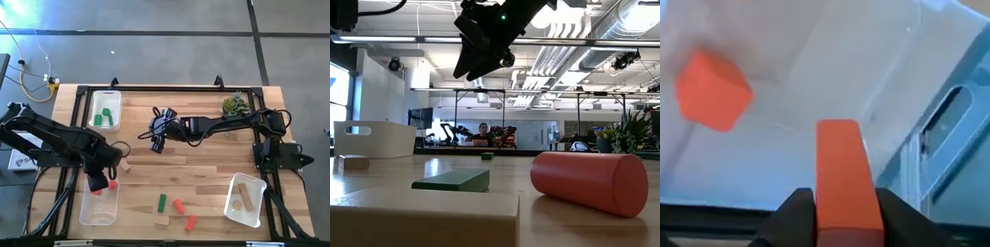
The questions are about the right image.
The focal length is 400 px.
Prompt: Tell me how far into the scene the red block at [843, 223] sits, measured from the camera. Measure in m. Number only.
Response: 0.082

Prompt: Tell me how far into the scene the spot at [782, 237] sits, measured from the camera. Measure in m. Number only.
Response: 0.074

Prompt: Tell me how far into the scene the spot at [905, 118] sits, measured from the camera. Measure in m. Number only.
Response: 0.343

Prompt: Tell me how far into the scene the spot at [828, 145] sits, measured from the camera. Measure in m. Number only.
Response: 0.114

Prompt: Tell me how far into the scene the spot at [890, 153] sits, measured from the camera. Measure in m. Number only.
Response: 0.360

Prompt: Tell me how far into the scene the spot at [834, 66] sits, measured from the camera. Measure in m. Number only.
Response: 0.280

